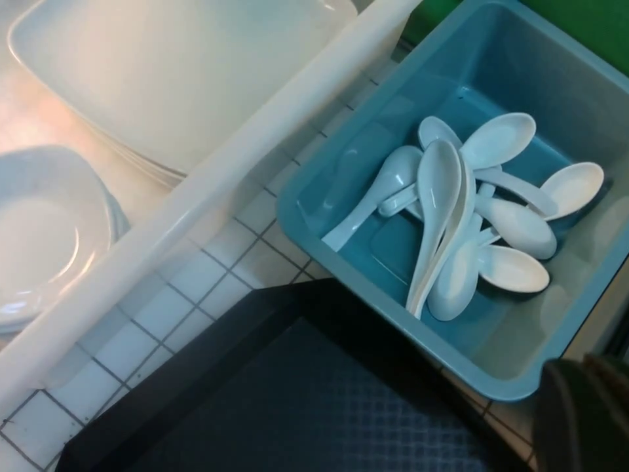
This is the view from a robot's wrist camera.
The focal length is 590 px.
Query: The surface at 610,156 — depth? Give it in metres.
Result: 0.533 m
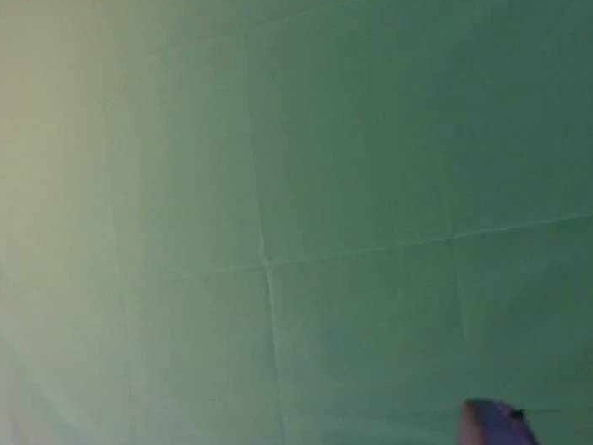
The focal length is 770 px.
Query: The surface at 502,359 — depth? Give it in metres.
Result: 0.688 m
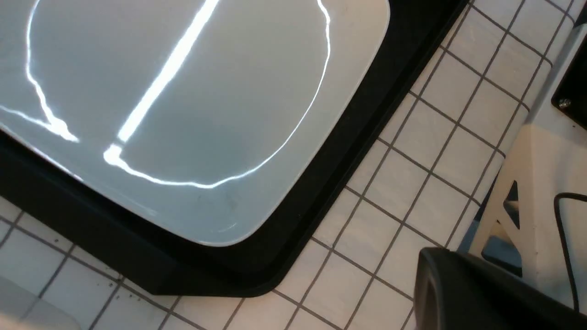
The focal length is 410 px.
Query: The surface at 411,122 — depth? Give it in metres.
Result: 0.330 m
